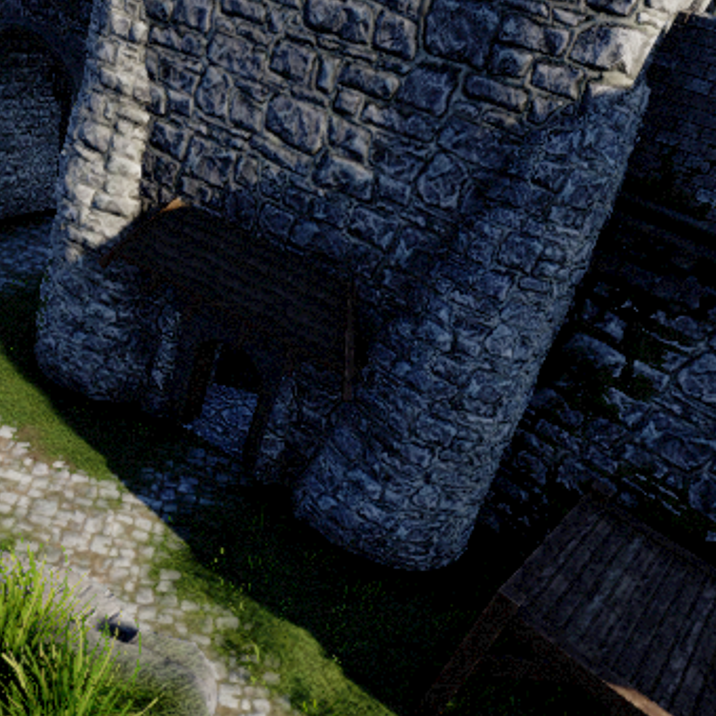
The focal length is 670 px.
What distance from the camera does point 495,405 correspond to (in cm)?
1236

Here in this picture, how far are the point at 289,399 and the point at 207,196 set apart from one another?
448 centimetres

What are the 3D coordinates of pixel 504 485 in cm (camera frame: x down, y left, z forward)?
(286, -305, 1526)

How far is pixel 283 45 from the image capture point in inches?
482

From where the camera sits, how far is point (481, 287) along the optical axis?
11.7m

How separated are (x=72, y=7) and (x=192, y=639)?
1589 cm

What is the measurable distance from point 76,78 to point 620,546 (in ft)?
55.9

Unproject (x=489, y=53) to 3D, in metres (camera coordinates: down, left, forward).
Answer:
(-4.41, -1.79, 11.07)

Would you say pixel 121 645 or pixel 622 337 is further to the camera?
pixel 622 337

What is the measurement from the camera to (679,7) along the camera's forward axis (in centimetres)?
1128

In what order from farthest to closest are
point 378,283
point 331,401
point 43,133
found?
point 43,133, point 331,401, point 378,283

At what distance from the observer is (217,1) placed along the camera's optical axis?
490 inches

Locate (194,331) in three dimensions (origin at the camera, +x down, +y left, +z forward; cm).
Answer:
(-56, 379, 1509)

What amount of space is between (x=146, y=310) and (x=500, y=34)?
355 inches

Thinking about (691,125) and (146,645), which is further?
(691,125)

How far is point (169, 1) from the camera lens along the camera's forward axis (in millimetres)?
12803

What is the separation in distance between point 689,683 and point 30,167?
23827mm

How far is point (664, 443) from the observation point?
1334 centimetres

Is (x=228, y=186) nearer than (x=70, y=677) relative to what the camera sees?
No

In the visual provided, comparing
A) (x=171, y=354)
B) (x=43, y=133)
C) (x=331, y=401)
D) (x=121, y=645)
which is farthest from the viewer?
(x=43, y=133)

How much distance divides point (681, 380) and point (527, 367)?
2.80 m

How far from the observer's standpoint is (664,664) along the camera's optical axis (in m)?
9.64

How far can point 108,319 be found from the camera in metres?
15.3
